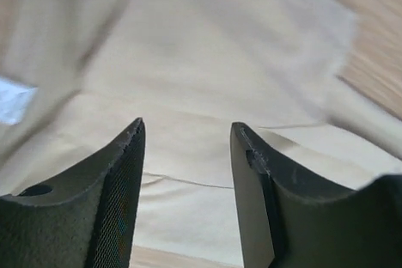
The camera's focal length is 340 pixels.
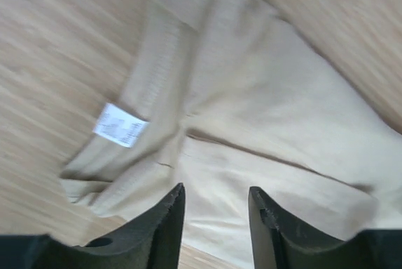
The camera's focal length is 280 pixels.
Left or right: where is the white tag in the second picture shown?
left
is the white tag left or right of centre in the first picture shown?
left
